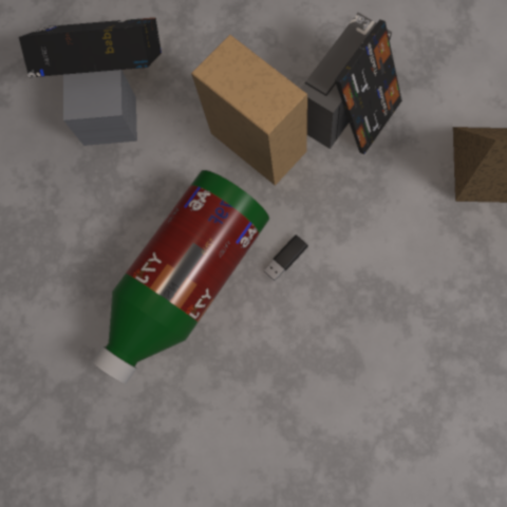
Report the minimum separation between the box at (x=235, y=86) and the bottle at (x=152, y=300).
approx. 33 mm
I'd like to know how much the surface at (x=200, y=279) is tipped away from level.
approx. 43°
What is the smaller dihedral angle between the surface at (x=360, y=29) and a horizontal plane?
approx. 0°
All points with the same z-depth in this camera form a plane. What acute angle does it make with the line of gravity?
approx. 75°
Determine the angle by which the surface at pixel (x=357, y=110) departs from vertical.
approx. 18°
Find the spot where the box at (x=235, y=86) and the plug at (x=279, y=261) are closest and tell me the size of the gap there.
approx. 47 mm
